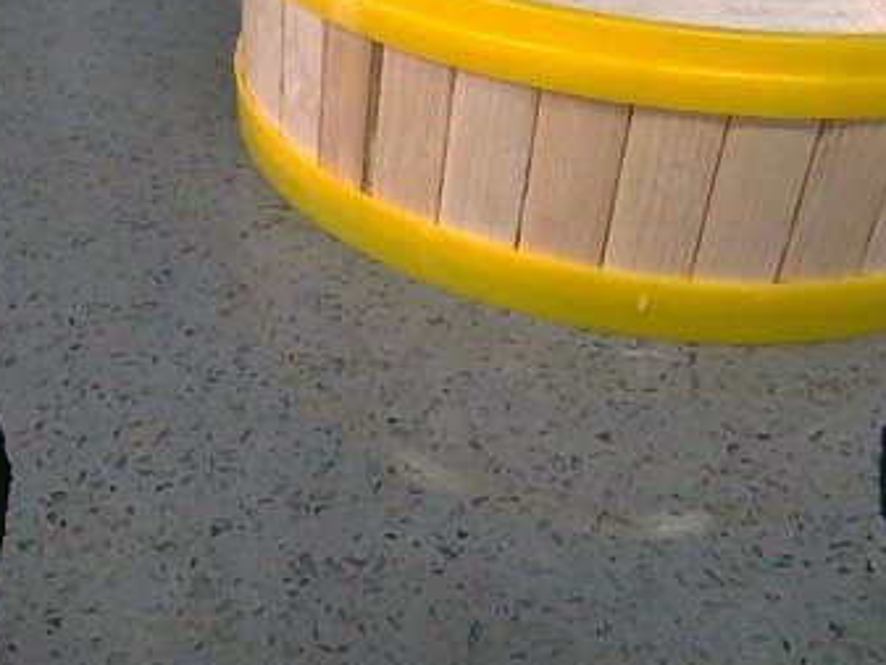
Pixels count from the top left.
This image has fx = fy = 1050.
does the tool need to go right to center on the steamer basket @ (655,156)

yes

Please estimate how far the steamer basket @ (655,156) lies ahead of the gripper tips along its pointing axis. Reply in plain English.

Roughly 10.6 cm.

